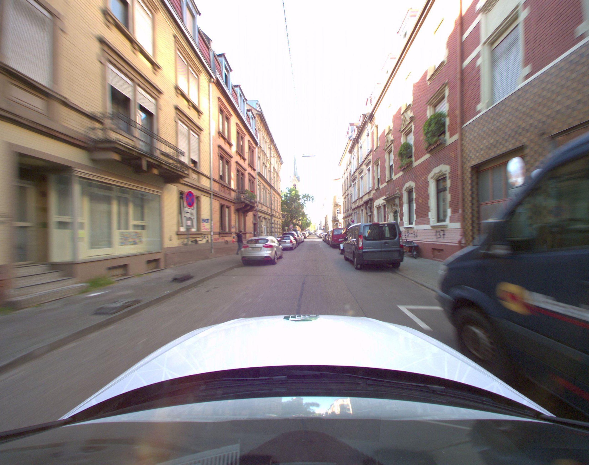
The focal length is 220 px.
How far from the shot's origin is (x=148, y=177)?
27.7 ft

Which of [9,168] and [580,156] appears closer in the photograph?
[580,156]

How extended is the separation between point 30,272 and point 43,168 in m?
2.62

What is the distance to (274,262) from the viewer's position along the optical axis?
36.5ft

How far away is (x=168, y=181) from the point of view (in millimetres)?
9321

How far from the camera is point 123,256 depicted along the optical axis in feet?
23.8

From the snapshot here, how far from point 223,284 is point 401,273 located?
6.34 metres

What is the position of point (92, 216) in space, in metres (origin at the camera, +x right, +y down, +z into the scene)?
(-6.62, -0.48, 7.09)

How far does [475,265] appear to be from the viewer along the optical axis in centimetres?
234

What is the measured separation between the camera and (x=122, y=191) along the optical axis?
820 cm

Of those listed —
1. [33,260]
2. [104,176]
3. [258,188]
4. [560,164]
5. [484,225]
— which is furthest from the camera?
[258,188]

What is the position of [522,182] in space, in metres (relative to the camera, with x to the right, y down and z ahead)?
(1.88, -0.40, 1.84)

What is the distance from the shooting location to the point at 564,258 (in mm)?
1527

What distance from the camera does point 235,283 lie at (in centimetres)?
711

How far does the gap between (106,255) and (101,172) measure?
2689mm

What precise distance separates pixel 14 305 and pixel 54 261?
1.69 metres

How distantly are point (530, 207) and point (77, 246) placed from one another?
905 centimetres

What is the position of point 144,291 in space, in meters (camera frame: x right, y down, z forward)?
(-4.14, 1.60, 5.94)

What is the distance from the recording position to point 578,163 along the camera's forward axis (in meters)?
1.49

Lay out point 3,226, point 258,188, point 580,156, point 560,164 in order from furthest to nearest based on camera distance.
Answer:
point 258,188 > point 3,226 > point 560,164 > point 580,156

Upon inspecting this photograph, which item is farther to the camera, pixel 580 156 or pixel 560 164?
pixel 560 164

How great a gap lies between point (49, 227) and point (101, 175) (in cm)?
187
